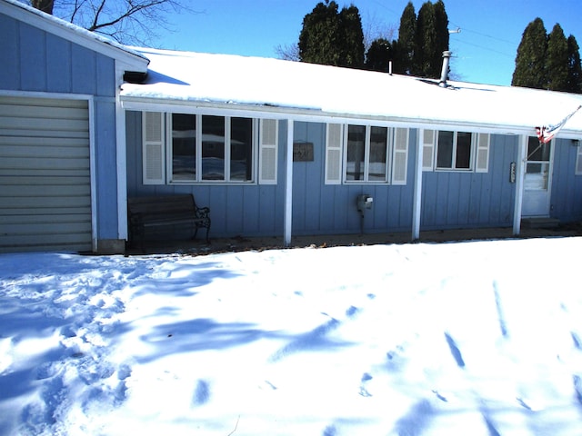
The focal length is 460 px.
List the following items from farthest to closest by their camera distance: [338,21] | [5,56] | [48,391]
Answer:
[338,21] > [5,56] > [48,391]

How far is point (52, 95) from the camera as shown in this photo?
614 cm

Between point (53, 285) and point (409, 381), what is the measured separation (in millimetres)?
3630

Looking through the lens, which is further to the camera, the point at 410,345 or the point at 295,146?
the point at 295,146

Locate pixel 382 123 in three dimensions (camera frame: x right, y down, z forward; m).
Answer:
(1.55, -1.59, 7.79)

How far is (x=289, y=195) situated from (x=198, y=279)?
2776mm

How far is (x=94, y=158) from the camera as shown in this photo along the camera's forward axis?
6.41m

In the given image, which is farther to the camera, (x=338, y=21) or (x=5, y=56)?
(x=338, y=21)

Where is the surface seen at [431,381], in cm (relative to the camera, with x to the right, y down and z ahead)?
(95, 111, 312)

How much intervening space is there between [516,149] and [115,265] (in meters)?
9.31

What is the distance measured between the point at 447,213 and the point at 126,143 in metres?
6.78

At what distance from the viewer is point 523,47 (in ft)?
74.7

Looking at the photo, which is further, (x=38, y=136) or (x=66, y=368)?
(x=38, y=136)

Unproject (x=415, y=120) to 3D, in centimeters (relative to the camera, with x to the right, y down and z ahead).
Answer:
(214, -168, 793)

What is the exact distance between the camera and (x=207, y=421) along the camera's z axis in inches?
100

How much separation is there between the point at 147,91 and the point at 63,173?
65.7 inches

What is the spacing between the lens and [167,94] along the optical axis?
21.0 ft

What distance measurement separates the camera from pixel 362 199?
30.1 ft

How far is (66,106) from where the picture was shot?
6.32 meters

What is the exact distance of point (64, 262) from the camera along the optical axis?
229 inches

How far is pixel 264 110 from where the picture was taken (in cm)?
687

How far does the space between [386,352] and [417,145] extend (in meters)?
5.64

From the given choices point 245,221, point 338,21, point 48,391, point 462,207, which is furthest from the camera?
point 338,21
